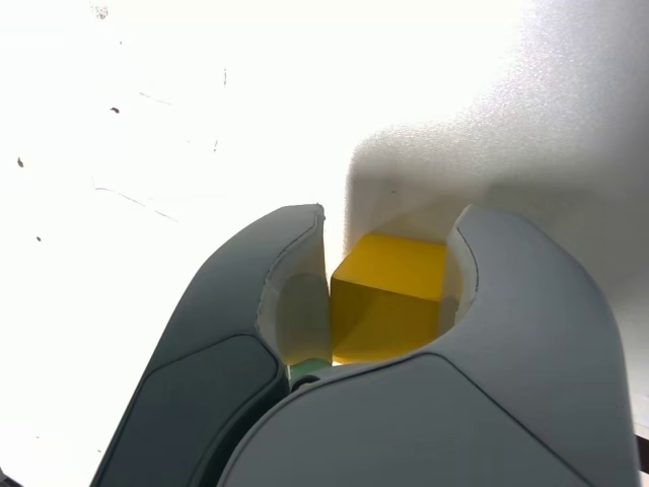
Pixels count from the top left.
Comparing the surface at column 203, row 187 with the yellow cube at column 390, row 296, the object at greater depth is the surface at column 203, row 187.
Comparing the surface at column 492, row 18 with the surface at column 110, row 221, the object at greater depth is the surface at column 110, row 221.
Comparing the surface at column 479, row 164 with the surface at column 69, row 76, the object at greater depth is the surface at column 69, row 76.
